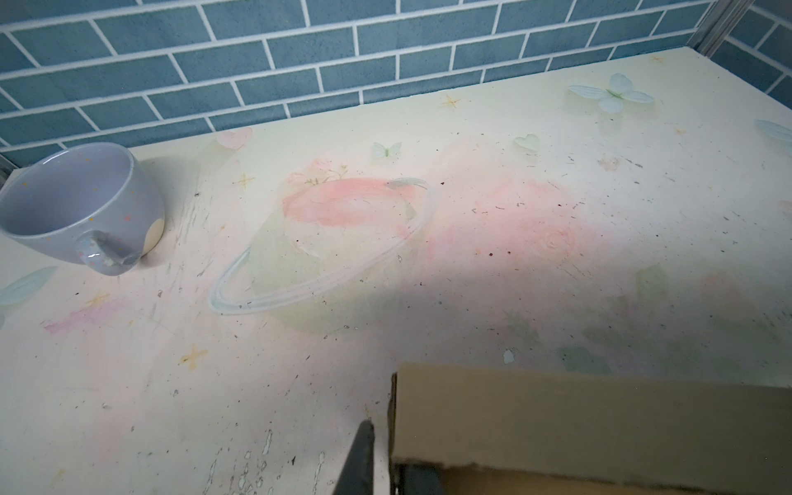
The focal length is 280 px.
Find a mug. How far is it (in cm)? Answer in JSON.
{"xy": [81, 205], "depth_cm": 31.4}
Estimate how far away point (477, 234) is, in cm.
31.5
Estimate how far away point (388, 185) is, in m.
0.358
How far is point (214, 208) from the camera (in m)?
0.351
